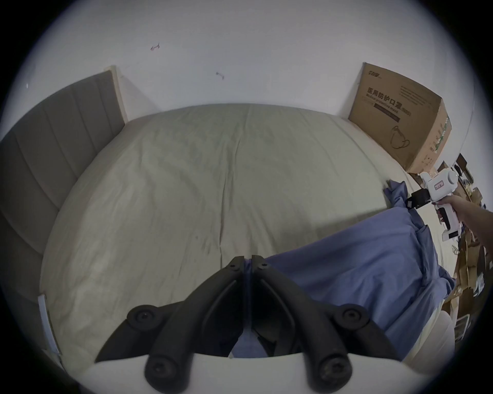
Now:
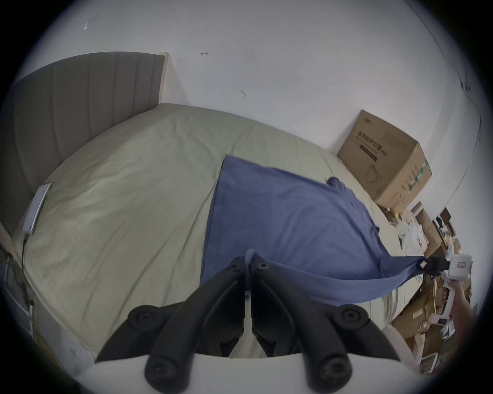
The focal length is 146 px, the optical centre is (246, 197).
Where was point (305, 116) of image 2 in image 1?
[303, 81]
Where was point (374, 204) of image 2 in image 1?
[407, 175]
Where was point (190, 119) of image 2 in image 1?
[159, 133]
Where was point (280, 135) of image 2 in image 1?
[282, 114]
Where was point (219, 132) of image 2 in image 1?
[203, 141]
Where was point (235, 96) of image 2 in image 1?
[209, 82]
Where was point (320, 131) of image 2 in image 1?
[325, 95]
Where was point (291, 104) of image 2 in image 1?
[283, 71]
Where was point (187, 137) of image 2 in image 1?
[158, 172]
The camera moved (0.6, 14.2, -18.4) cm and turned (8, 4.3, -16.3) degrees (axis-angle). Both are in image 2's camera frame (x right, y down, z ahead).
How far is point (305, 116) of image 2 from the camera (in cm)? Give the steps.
Same point in image 1: (303, 81)
Lens distortion: too large to triangulate
Depth ~ 91.3 cm
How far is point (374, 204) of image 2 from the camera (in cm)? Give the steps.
Same point in image 1: (407, 175)
Lens distortion: too large to triangulate
Depth ~ 66.1 cm
